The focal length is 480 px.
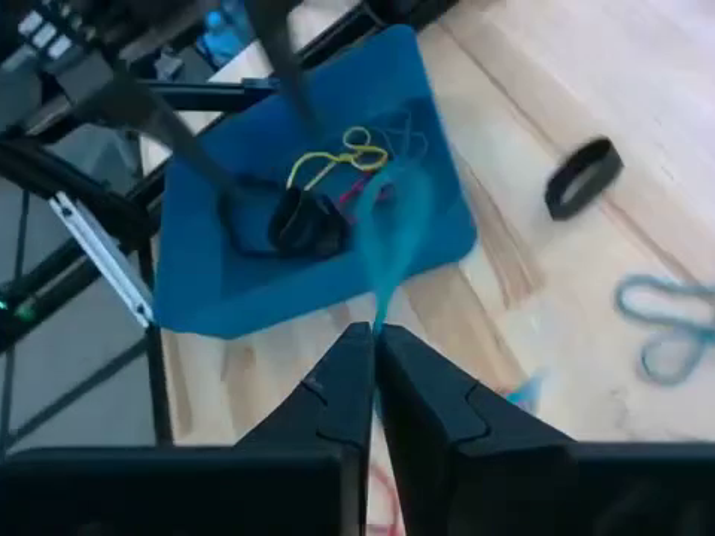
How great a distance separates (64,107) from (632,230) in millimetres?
309

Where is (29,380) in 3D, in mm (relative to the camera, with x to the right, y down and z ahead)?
(-1443, 494, 2050)

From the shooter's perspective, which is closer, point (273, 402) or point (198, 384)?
point (273, 402)

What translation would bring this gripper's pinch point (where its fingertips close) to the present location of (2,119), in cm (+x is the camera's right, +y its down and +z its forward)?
(-15.4, -8.0, 8.4)

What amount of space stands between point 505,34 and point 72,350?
2.122m

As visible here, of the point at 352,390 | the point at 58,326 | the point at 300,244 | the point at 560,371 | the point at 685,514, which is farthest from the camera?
the point at 58,326

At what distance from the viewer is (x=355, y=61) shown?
1.283 feet

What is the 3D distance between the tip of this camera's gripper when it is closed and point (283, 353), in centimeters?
28.2

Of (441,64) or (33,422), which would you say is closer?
(441,64)

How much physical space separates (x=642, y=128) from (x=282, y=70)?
23.8cm

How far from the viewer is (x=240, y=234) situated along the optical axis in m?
0.455

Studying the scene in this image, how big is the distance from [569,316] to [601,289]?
23 millimetres

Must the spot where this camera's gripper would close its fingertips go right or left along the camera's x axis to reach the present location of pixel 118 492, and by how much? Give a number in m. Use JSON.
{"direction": "left", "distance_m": 0.022}

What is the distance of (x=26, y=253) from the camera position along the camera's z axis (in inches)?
95.77

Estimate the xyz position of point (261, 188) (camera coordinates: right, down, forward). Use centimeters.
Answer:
(-9.4, -7.8, 46.8)

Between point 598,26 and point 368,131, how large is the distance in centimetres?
19.1

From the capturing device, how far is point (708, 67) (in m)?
0.312

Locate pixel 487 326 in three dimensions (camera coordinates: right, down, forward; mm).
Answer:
(82, 37, 312)

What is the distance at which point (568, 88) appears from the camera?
0.355m

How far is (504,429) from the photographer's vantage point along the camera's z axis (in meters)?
0.063

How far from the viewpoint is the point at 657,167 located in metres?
0.302

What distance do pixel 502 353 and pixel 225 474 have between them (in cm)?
28.7

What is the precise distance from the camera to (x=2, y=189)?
300.6 centimetres

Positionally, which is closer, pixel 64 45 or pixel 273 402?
pixel 64 45

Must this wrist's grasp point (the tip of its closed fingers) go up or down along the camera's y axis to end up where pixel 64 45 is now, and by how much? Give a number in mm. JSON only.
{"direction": "up", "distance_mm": 112}

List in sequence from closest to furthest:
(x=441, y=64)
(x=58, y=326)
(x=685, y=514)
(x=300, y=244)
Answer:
(x=685, y=514) → (x=300, y=244) → (x=441, y=64) → (x=58, y=326)

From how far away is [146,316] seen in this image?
18.45 inches
